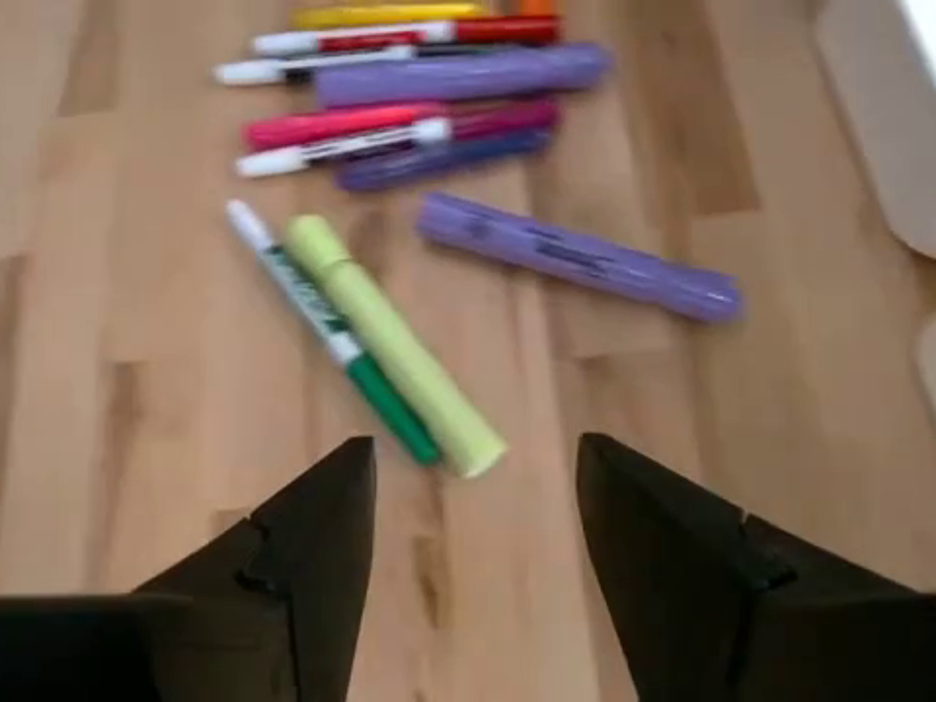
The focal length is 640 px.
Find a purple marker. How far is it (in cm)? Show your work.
Position in the image: (580, 254)
Endpoints: (420, 212), (742, 306)
Span in pixels = sqrt((742 - 420)^2 + (306 - 212)^2) = 335 px
Actual span: about 11.9 cm
Depth = focal length * actual span / span in pixels = 640 * 11.9 / 335 = 22.7 cm
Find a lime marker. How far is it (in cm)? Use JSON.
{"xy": [394, 346], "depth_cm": 22.6}
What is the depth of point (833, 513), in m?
0.204
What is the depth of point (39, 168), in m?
0.291
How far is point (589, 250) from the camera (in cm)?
23.0
